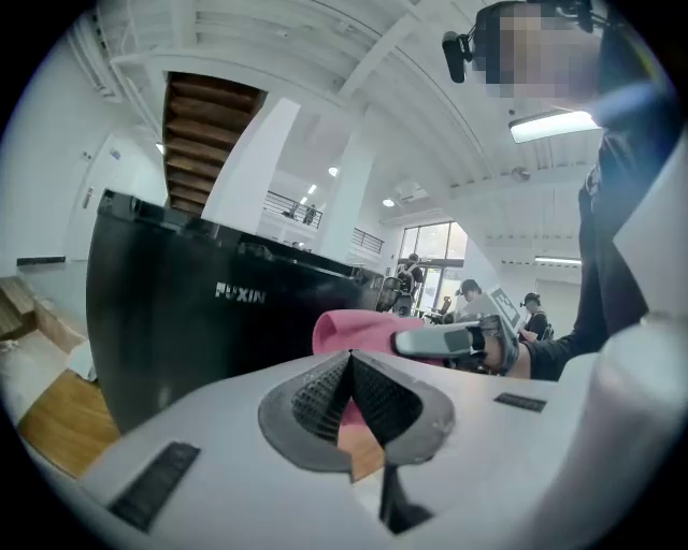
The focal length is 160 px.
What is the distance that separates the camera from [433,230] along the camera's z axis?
6.442 metres

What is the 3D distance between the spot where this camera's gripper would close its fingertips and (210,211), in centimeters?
138.0

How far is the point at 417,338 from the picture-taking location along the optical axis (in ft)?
0.453

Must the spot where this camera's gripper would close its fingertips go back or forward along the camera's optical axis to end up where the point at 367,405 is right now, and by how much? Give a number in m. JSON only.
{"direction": "back", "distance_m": 0.025}

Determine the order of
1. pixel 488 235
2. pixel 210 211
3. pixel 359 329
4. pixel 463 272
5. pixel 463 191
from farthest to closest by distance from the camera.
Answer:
1. pixel 463 272
2. pixel 488 235
3. pixel 463 191
4. pixel 210 211
5. pixel 359 329

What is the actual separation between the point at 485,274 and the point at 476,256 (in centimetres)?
68.9

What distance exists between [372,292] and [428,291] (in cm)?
670.0

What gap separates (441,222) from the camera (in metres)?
6.180

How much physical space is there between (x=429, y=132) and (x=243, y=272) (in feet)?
7.086

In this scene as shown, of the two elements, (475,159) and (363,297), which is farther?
(475,159)

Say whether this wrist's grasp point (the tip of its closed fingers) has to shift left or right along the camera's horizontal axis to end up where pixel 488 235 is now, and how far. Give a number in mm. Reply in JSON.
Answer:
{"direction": "right", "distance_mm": 3083}

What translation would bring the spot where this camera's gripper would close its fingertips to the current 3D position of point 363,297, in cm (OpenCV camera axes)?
(1.7, -1.3, 14.1)

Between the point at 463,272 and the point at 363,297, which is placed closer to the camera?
the point at 363,297

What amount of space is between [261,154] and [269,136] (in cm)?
21.3

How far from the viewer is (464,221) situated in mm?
2447

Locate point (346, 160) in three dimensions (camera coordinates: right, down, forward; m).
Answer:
(-0.010, -0.930, 1.204)

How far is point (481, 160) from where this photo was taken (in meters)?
1.368

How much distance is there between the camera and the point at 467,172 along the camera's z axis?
1.652 meters

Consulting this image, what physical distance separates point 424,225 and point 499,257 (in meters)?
3.922

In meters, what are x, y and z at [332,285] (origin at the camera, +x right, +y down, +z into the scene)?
(-0.021, 0.019, 0.218)

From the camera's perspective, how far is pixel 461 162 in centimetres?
154.1

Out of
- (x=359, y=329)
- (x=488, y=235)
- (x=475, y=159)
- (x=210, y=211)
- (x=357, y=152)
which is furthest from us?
(x=488, y=235)

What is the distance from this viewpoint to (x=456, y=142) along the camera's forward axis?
1304 mm

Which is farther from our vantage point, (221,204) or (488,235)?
(488,235)

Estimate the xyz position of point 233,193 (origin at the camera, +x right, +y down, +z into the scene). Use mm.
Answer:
(-1015, -693, 1190)

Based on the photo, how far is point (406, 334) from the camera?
0.464 ft

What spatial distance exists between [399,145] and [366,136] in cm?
52.3
